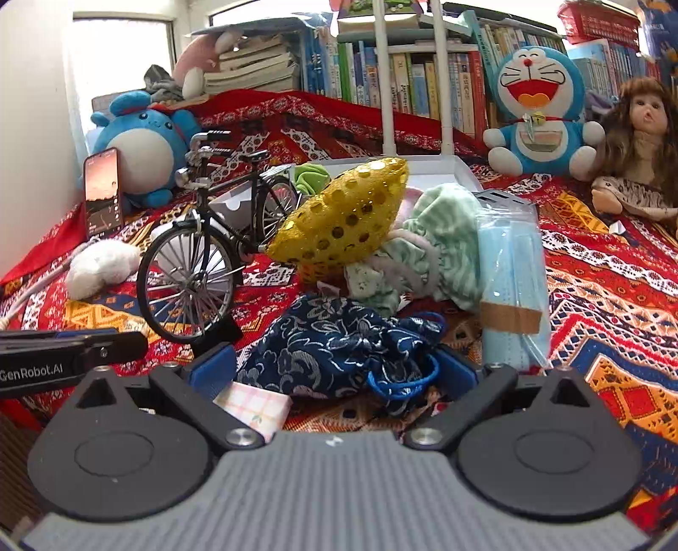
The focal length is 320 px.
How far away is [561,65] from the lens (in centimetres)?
32.2

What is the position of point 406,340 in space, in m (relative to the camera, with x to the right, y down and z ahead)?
(0.031, 0.030, 0.133)

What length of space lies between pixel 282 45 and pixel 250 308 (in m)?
0.562

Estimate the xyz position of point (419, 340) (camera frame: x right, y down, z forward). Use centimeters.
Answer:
(3.6, 3.0, 13.2)

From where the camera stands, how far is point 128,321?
0.218 meters

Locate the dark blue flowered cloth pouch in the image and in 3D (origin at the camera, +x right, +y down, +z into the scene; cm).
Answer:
(339,352), at (0.2, 3.5, 13.4)

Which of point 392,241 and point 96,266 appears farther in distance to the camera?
point 96,266

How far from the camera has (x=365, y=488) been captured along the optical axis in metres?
0.043

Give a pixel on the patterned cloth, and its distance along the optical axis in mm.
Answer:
(593,297), 173 mm

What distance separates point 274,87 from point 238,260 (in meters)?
0.476

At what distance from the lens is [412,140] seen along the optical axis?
55.3cm

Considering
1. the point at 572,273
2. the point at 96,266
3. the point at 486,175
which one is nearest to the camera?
the point at 572,273

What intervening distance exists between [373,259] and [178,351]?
0.140 metres

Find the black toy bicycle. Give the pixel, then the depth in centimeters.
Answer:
(212, 250), 18.0 centimeters

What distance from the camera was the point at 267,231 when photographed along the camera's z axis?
0.242 m

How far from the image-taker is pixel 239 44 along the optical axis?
20.68 inches

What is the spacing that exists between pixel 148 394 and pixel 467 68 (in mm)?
667

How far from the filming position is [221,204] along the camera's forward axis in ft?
1.126

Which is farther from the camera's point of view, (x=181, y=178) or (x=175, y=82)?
(x=175, y=82)

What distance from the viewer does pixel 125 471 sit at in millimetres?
38
